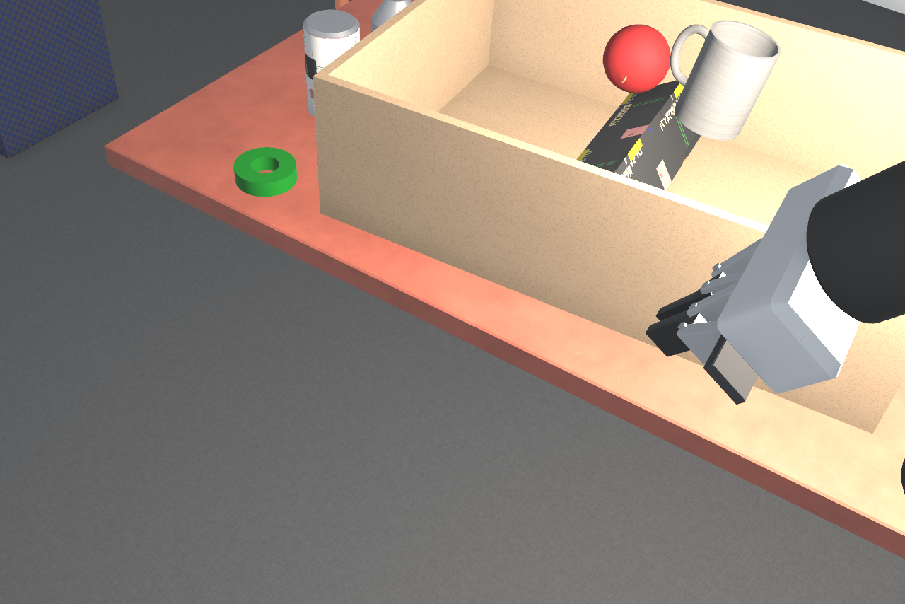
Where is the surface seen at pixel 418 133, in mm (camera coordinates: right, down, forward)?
(-33, -161, 906)

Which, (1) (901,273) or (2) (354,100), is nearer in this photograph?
(1) (901,273)

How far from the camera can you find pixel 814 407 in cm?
87.1

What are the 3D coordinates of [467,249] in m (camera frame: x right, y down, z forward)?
(0.016, -0.054, 0.967)

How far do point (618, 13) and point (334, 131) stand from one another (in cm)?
42.0

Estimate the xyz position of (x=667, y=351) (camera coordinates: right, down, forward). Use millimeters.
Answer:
(114, 26, 504)

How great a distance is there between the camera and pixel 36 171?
218.8cm

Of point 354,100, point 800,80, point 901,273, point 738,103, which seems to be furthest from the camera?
point 800,80

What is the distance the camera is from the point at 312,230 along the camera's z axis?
3.354 feet

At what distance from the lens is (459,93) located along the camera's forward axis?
48.76 inches

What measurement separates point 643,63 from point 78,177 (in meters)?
1.546

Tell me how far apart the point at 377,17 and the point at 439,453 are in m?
0.798

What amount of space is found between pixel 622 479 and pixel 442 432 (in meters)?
0.325

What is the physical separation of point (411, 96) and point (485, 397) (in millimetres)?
778

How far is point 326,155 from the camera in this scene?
38.78 inches

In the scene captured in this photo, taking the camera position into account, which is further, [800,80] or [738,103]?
[800,80]

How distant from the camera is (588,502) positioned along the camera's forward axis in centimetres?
160.4

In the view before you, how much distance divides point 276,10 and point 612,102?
1855mm

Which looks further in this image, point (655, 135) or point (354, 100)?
point (655, 135)

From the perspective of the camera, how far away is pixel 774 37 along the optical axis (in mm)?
1082

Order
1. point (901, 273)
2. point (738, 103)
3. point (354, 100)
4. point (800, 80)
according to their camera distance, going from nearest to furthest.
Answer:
point (901, 273) → point (354, 100) → point (738, 103) → point (800, 80)

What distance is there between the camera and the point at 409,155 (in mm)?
929

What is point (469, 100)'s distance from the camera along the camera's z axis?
122.6 cm
